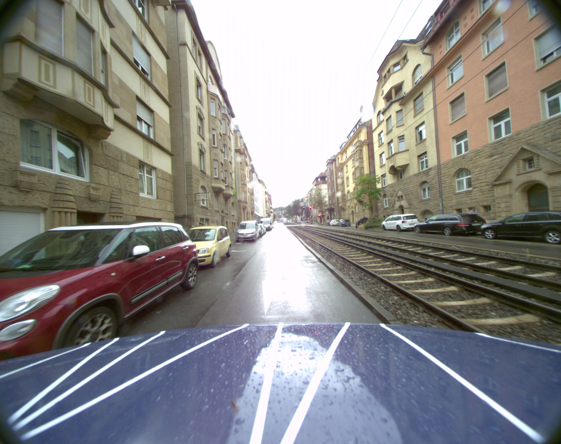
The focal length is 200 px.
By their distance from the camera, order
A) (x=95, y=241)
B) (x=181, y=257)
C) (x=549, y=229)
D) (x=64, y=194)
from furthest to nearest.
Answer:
(x=549, y=229) > (x=64, y=194) > (x=181, y=257) > (x=95, y=241)

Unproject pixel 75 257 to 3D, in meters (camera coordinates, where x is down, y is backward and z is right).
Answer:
(0.61, -3.59, -3.75)

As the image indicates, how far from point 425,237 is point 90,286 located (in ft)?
59.0

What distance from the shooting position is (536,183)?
1236 centimetres

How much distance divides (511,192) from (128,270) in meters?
21.3

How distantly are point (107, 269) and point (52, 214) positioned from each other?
5.44 m

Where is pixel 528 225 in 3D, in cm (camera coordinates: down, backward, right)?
(7, -928, 1165)

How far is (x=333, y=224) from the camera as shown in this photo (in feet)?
142

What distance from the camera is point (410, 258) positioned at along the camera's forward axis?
8.00 metres

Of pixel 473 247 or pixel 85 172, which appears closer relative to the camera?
pixel 85 172

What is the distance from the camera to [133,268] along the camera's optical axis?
286 cm

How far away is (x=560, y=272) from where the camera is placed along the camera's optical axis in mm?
5194

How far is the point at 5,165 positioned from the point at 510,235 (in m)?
19.2

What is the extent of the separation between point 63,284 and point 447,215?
25.2m

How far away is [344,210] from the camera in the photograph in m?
50.5

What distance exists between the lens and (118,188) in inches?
330

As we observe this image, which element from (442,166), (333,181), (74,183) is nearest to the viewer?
(74,183)

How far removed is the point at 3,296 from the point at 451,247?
12.6 metres

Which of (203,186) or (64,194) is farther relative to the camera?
(203,186)

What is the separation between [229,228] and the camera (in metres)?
25.6

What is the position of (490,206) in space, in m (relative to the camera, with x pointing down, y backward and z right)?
(-1.35, -15.42, 16.39)

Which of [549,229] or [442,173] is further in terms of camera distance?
[442,173]

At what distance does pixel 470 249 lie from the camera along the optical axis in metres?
8.95
